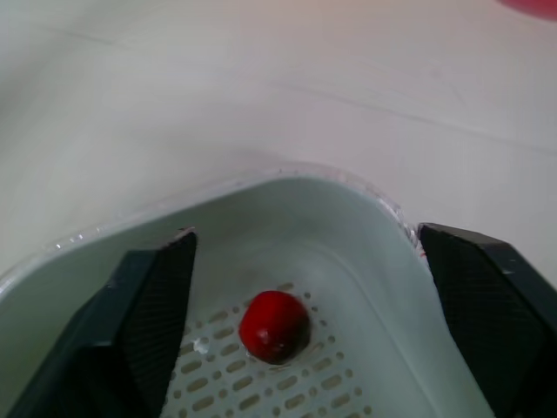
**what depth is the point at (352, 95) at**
~0.26 m

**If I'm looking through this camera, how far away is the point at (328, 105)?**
~0.25 m

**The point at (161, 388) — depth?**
~0.07 m

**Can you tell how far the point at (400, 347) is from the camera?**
~0.14 m

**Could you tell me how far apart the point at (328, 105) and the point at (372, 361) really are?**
~0.18 m

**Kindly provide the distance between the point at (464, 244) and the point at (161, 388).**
~0.07 m

